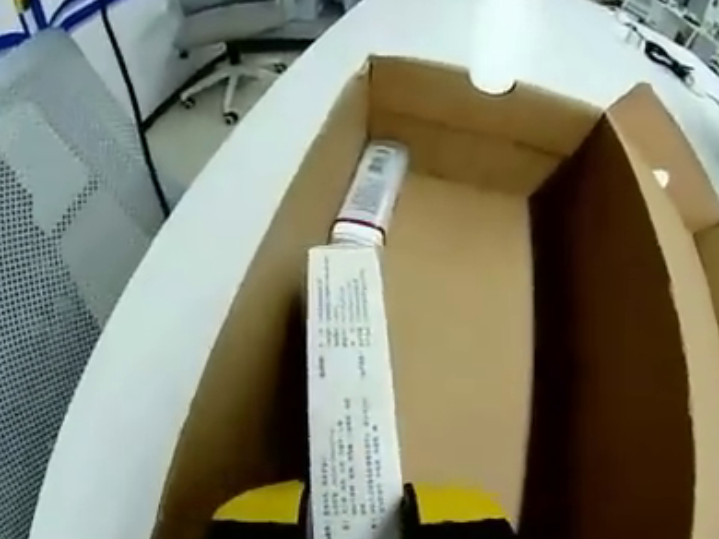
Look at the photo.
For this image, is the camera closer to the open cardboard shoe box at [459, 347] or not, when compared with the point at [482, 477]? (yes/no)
No
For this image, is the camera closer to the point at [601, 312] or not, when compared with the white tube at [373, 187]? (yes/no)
Yes
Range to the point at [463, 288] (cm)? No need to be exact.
~22 centimetres
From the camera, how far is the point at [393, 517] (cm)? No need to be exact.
~10 centimetres
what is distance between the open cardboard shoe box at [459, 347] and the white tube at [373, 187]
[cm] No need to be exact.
~10 centimetres
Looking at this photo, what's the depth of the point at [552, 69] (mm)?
~448 millimetres
